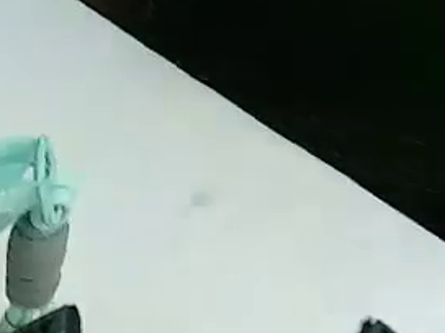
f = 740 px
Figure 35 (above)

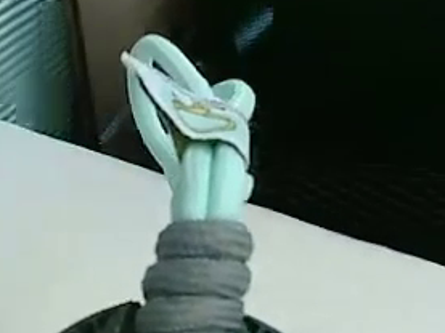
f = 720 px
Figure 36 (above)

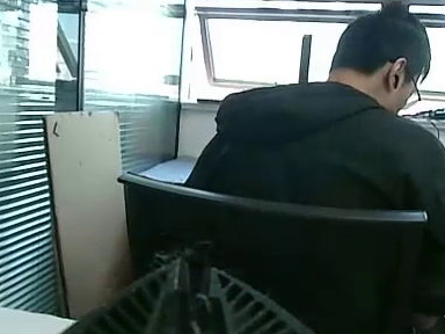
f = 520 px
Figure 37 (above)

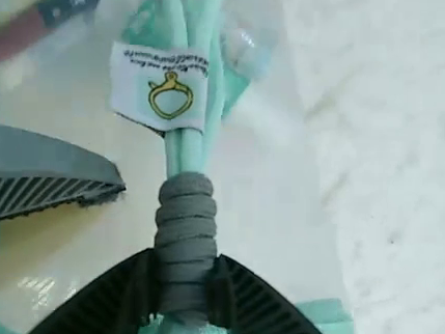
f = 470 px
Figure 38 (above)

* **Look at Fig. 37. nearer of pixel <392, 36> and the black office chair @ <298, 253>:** black office chair @ <298, 253>
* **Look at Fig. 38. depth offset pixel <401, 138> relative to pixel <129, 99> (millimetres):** 109
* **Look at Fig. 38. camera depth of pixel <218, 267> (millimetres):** 127
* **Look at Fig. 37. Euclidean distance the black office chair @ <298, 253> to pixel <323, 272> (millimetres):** 56
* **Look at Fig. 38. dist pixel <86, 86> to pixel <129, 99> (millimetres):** 98
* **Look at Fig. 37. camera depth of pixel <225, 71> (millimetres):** 2496
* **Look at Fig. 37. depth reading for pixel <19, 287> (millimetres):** 1372
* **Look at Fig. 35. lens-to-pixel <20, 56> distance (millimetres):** 485
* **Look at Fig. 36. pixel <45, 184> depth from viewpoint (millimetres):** 484
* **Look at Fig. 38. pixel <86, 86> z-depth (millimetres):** 229
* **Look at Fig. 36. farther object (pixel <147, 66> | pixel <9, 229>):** pixel <9, 229>
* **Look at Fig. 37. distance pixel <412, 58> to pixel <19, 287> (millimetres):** 1150
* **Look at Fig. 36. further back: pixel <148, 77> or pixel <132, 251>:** pixel <132, 251>
